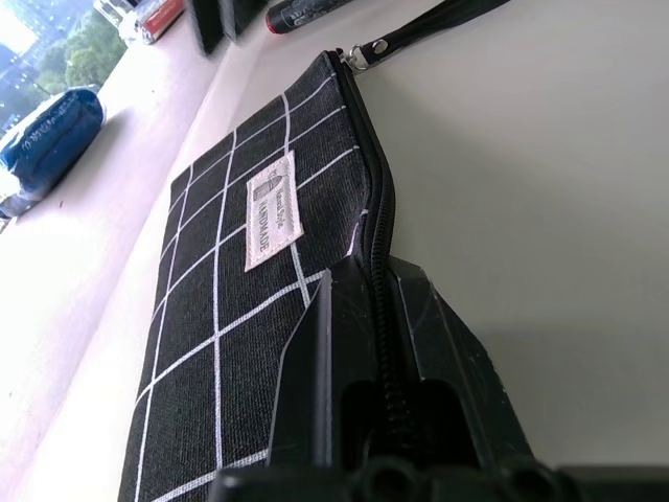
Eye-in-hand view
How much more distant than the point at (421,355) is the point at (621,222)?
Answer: roughly 2.5 cm
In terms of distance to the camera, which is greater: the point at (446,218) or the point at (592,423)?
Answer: the point at (446,218)
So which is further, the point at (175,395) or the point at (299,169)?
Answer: the point at (299,169)
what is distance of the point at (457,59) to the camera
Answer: roughly 15.6 cm
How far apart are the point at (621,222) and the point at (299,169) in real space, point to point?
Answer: roughly 10.1 cm
